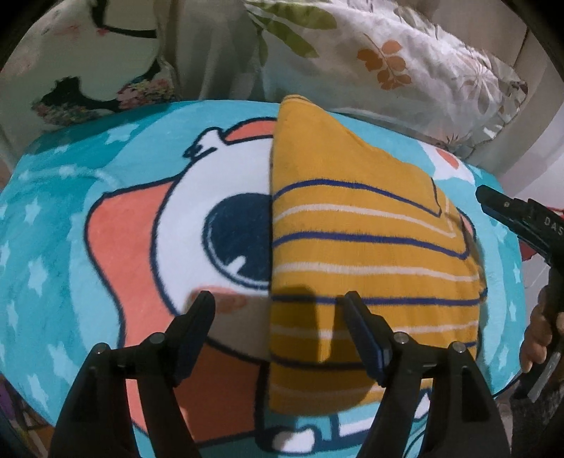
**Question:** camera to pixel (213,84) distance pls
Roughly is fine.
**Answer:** 11 in.

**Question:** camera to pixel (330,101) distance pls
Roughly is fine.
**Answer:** 11 in.

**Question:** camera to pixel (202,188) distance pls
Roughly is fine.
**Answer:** 8 in.

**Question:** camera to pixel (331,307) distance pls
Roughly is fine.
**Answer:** 5 in.

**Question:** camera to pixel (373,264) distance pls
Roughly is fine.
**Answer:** 5 in.

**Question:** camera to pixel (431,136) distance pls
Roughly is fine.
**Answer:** 11 in.

